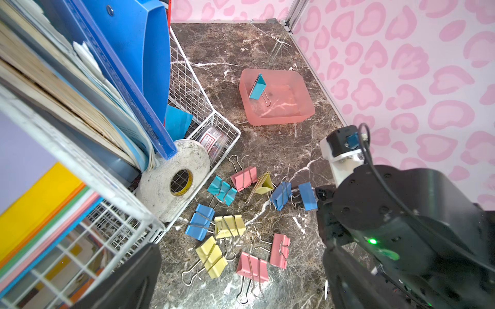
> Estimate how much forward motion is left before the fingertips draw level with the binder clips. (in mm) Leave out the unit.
157
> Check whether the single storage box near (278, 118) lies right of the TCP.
Yep
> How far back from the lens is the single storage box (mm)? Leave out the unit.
425
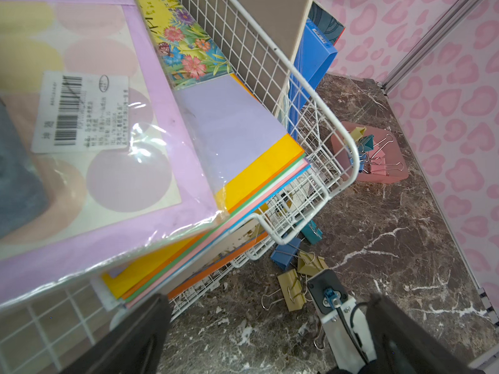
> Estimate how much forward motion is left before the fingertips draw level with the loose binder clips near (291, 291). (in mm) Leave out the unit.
158
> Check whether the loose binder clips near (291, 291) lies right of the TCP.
Yep
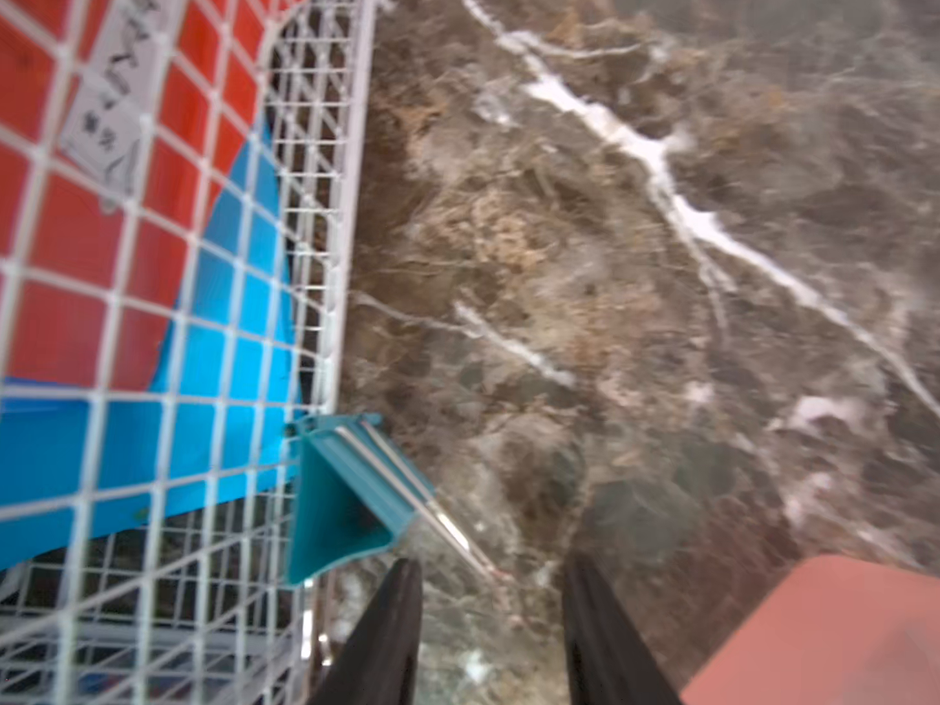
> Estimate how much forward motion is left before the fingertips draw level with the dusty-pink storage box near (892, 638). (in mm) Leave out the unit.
17
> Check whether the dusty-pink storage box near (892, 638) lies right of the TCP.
Yep
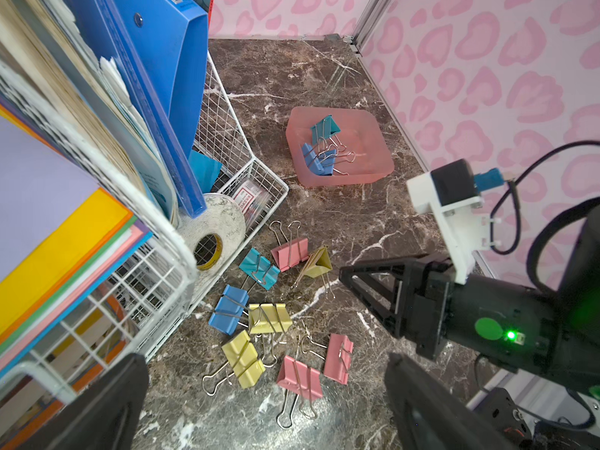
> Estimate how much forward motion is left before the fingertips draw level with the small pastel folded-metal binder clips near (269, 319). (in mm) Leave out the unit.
172
